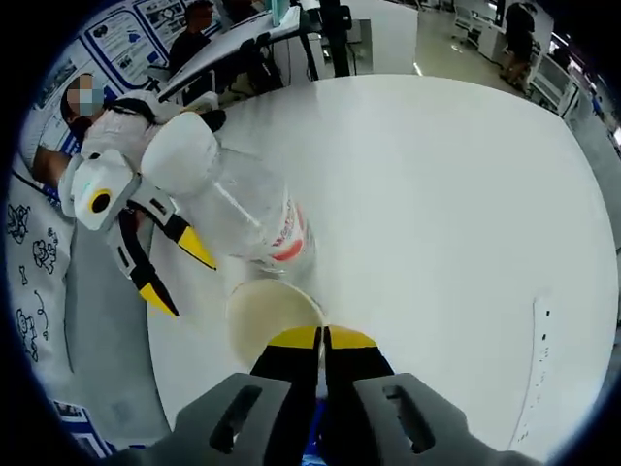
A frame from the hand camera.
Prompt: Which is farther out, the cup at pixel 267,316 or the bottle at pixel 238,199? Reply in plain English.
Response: The cup, by depth.

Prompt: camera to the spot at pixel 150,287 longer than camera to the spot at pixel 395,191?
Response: No.

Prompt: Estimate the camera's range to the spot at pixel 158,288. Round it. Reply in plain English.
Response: Somewhere near 16 cm.

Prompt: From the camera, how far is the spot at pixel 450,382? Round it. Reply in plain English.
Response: Its depth is about 14 cm.

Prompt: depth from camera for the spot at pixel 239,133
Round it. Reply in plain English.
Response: Depth: 31 cm.

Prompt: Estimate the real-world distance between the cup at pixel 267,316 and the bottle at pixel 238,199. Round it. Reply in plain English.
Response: About 10 cm apart.

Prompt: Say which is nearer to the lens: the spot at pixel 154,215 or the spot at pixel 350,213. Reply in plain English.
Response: That would be the spot at pixel 154,215.

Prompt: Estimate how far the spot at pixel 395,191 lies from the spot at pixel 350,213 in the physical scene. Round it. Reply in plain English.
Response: About 6 cm apart.

